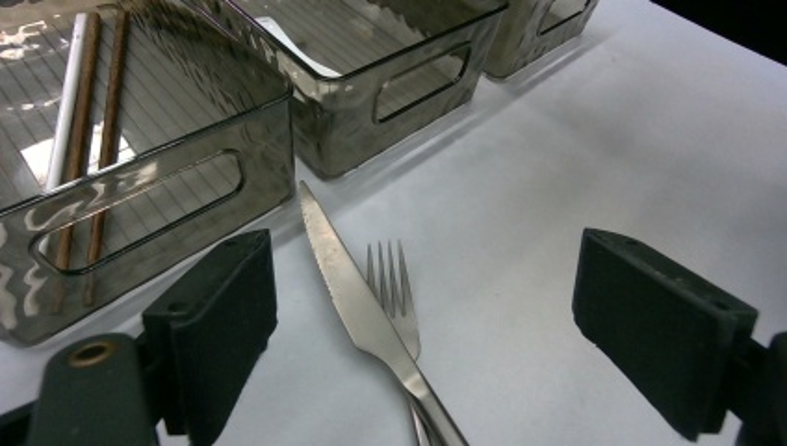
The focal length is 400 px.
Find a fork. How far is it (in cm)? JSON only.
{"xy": [394, 301], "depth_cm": 21.4}
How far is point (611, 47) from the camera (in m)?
0.399
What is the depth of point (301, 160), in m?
0.261
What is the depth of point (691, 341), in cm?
6.7
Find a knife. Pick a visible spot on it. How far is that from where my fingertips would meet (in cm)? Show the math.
Where the fingertips would meet: pixel (427, 250), depth ≈ 11.4 cm
Knife: pixel (368, 324), depth ≈ 19.2 cm
Ahead = object depth − fingertip depth = 19.2 − 11.4 = 7.8 cm
Right of the fingertips ≈ -2.1 cm
Down from the fingertips ≈ 4.1 cm
Straight-line distance = √(ahead² + right² + down²) = √(7.8² + (-2.1)² + 4.1²) = 9.1 cm
